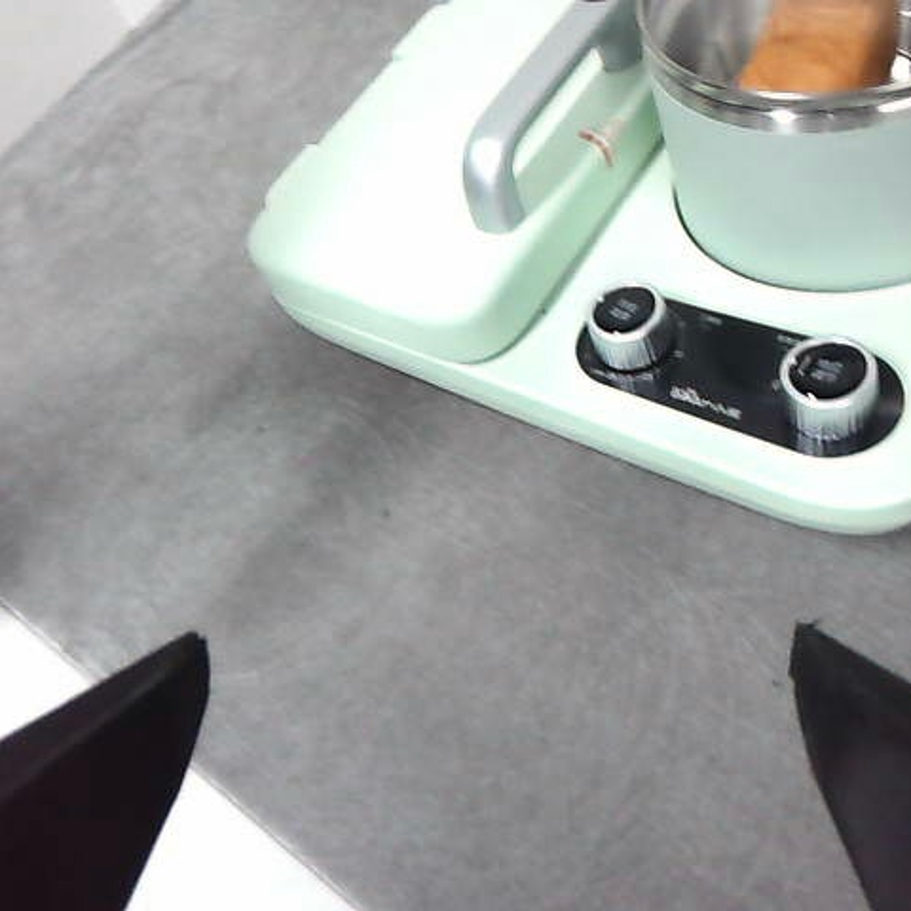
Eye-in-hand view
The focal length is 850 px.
Input: What is the forward (approach-axis) distance from the jaw tips to the potato?
Options: 86 mm | 388 mm | 235 mm | 142 mm
Output: 235 mm
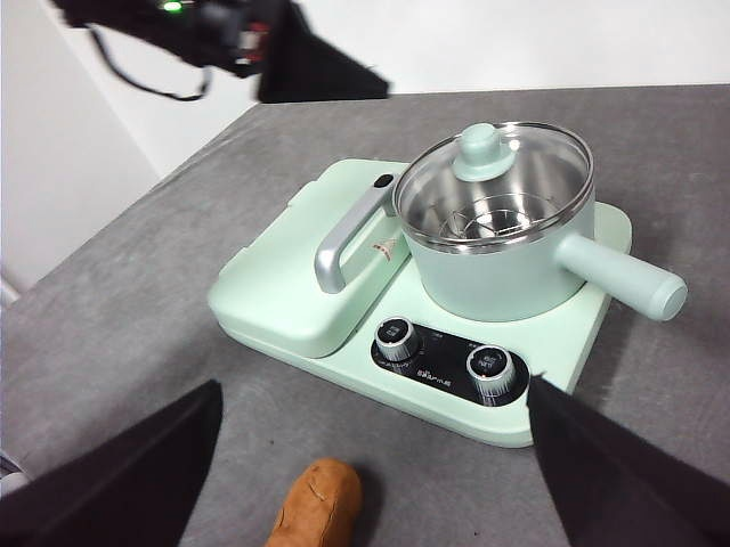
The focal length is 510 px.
Input: What is the forward (approach-axis) distance from the jaw tips to the lumpy orange-brown potato?
Options: 112 mm | 275 mm | 175 mm
Output: 175 mm
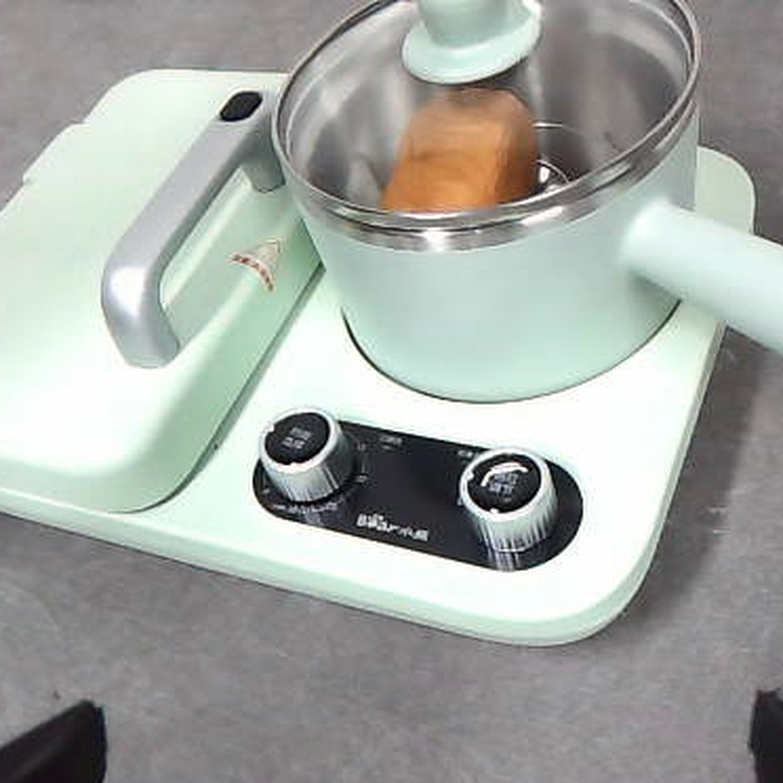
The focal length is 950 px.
Input: What is the forward (approach-axis) distance from the jaw tips to the orange-brown potato near (462,152)?
Options: 464 mm | 260 mm
Output: 260 mm
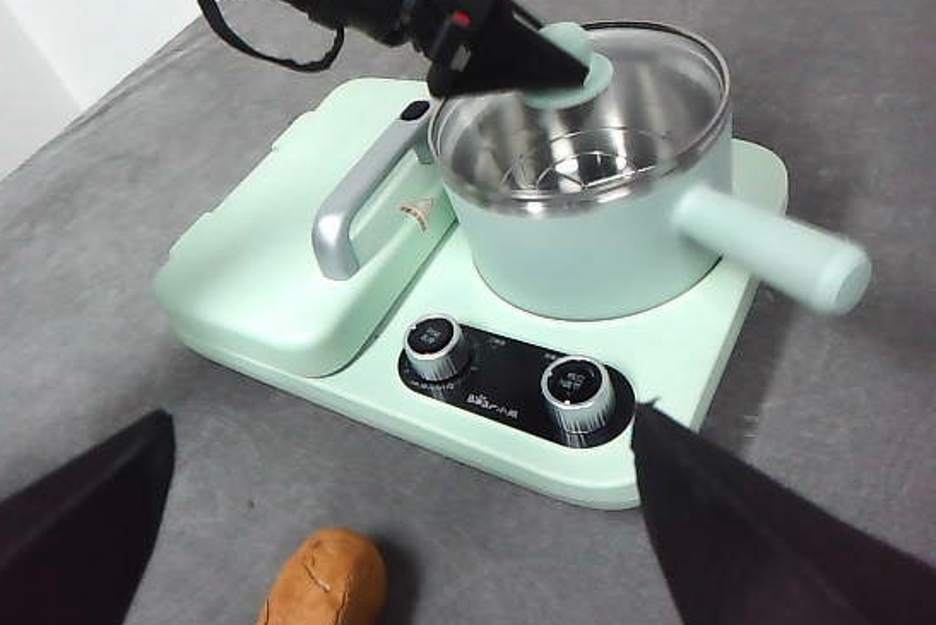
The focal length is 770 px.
Input: What is the forward (approach-axis) distance from the jaw tips to the potato?
Options: 175 mm | 80 mm
Output: 175 mm
